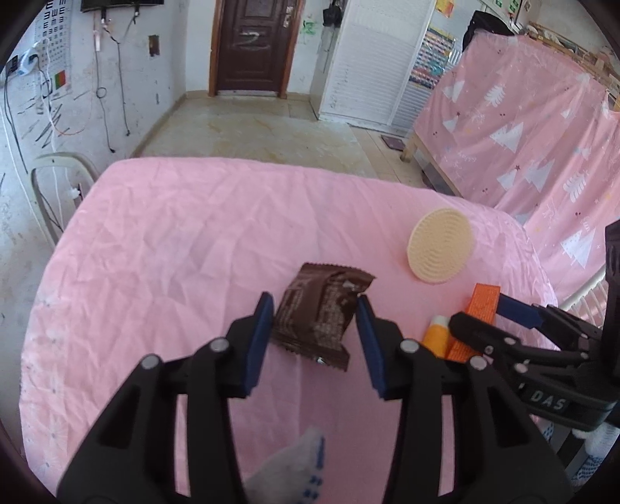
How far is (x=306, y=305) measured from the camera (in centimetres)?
11.4

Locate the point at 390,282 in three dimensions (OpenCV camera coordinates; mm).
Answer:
(56, 28, 168)

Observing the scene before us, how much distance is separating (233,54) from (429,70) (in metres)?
2.053

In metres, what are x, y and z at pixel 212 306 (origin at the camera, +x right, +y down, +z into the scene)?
(-0.059, 0.036, 0.128)

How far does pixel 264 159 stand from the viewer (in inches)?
59.81

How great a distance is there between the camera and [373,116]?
6.997ft

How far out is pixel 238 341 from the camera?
77 millimetres

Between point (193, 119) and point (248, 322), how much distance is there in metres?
2.265

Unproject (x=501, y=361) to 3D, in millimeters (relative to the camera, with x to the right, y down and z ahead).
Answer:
(101, 62, 86)

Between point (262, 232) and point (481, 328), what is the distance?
0.162 meters

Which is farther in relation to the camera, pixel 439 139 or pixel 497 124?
pixel 439 139

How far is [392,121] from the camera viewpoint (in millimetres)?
2199

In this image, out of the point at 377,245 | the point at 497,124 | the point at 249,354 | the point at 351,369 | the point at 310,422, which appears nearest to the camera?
the point at 249,354

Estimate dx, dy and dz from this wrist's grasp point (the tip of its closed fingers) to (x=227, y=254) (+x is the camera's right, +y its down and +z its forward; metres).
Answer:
(-0.057, -0.028, 0.021)

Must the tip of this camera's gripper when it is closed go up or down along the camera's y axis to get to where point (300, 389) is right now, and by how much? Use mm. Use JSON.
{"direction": "down", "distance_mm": 42}

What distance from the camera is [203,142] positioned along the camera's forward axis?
5.034 ft

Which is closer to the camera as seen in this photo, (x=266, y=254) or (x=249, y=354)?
(x=249, y=354)

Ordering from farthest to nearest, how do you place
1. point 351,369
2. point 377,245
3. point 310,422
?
point 377,245 → point 351,369 → point 310,422

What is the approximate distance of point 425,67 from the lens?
168.9cm

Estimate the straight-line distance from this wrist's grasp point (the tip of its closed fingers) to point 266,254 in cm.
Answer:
5.1

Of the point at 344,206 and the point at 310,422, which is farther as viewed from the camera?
the point at 344,206

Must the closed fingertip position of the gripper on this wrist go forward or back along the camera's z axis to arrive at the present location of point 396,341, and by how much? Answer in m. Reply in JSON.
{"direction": "back", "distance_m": 0.051}

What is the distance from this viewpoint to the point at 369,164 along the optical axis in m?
1.749

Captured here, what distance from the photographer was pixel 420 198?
0.244 meters

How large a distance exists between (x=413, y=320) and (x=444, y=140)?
1.726 meters

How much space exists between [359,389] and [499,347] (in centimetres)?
8.4

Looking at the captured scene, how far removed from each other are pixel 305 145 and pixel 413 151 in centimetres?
92.0
